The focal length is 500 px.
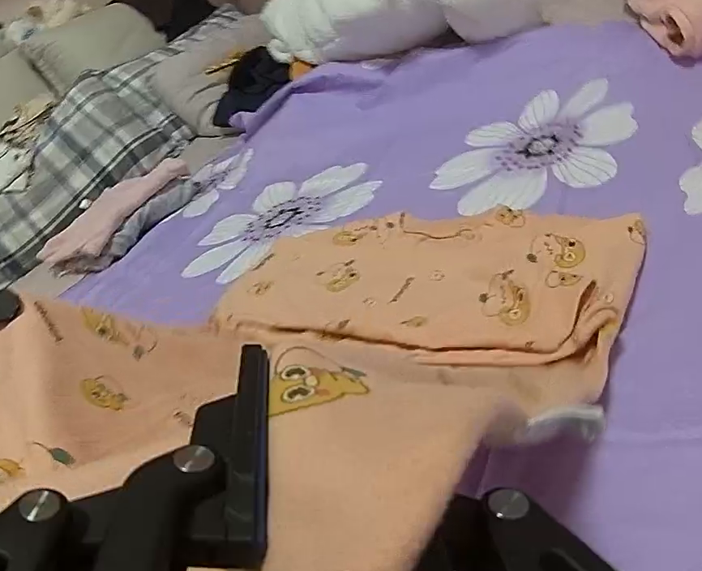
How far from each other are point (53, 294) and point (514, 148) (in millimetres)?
726

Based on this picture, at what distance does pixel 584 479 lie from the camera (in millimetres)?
233

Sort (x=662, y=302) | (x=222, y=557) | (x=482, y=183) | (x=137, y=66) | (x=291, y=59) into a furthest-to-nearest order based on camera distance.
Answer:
(x=137, y=66)
(x=291, y=59)
(x=482, y=183)
(x=662, y=302)
(x=222, y=557)

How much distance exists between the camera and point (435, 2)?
63.1 centimetres

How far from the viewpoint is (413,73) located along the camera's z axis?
729 millimetres

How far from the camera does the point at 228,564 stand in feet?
0.247

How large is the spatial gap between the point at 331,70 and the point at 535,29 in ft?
1.168

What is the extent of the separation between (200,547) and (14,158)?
111.0 centimetres

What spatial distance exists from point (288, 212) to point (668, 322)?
47.9cm

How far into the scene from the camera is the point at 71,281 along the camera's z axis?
2.413 ft

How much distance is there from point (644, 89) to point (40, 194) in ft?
3.544

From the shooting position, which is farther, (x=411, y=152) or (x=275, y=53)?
(x=275, y=53)

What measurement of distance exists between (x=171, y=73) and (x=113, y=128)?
0.713ft

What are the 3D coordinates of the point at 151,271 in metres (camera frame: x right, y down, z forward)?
(-0.274, -0.017, 0.651)

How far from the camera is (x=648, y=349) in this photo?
0.903 feet

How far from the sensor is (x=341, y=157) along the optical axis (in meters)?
0.718

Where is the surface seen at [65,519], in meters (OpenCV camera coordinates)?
(-0.044, 0.040, 0.065)

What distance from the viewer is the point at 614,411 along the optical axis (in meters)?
0.256

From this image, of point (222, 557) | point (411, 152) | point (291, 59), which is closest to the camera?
point (222, 557)

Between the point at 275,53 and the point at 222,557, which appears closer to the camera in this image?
the point at 222,557

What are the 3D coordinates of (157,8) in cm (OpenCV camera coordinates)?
(-62.7, -92.7, 139.1)

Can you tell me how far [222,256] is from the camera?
609 millimetres

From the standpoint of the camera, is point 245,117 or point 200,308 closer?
point 200,308
